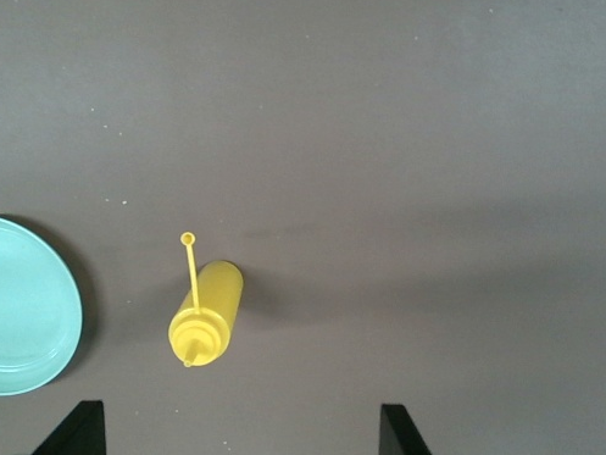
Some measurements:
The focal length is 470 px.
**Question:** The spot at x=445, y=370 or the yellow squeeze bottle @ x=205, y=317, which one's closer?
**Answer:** the yellow squeeze bottle @ x=205, y=317

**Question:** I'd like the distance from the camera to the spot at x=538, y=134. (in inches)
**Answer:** approximately 18.8 inches

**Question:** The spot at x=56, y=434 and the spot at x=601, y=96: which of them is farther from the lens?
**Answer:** the spot at x=601, y=96

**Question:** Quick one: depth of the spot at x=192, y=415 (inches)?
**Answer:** approximately 20.6 inches

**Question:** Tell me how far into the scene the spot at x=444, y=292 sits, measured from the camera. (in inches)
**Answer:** approximately 19.9 inches

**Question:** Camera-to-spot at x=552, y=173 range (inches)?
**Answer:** approximately 19.1 inches

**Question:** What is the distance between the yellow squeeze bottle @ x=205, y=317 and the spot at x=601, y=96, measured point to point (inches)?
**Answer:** approximately 16.9 inches

